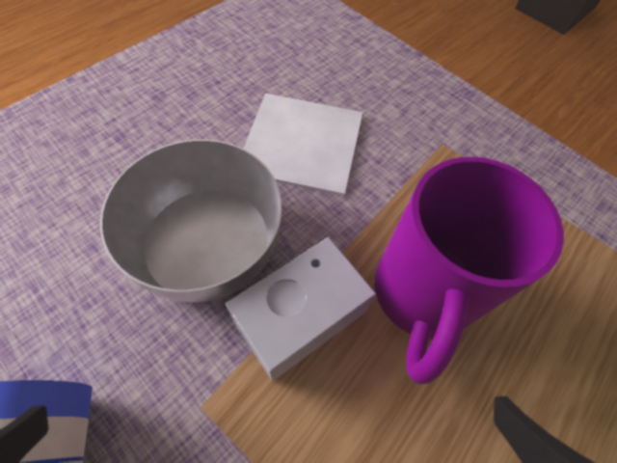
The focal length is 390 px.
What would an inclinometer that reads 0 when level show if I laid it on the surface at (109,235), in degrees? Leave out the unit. 86
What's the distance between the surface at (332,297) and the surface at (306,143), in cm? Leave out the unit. 14.1
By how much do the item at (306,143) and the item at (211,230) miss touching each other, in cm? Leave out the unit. 1.6
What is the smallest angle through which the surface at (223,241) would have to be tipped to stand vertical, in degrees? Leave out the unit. 90
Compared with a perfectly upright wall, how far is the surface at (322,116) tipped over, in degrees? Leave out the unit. 90
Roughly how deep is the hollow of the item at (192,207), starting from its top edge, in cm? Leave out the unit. 4.3
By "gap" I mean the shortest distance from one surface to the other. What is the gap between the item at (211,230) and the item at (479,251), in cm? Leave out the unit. 6.4
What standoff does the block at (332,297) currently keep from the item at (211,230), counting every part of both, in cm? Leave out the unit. 0.6
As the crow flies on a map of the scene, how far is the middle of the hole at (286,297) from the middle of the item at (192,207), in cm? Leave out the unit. 7.5
